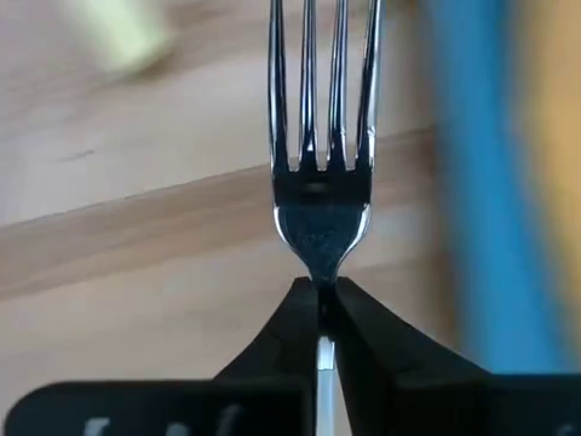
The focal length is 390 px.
[request] From the camera, how far is pixel (207, 355) in millimetres?
[reply] I'd say 150 millimeters.
[request] Can you tell me whether pixel (508, 95) or the fork at (323, 221) is closer to the camera?
[reply] The closer one is the fork at (323, 221).
[request] Could you check which is nearer to the camera, pixel (362, 412) or pixel (577, 310)?
[reply] Closer: pixel (362, 412)
[request] I'd like the distance from the camera to pixel (249, 240). I need it in millimetres.
[reply] Roughly 144 millimeters from the viewpoint.
[request] Quick one: depth of pixel (385, 188) in millimetres?
[reply] I'd estimate 148 millimeters.
[request] Does pixel (254, 257) lie beyond 110 millimeters of the camera?
[reply] yes
